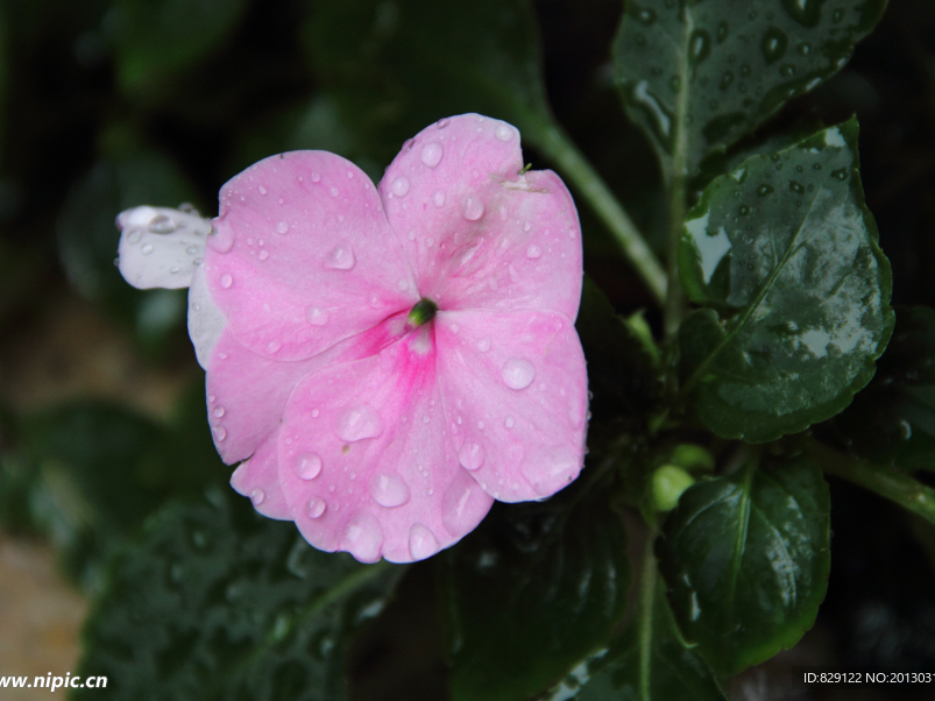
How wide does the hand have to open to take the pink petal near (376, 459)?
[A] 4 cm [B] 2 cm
B
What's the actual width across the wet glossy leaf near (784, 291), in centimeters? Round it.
2 cm
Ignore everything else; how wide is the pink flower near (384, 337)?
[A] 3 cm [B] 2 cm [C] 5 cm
C
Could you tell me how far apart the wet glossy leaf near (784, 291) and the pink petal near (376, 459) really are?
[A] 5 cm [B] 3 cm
A
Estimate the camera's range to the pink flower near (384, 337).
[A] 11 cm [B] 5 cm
A
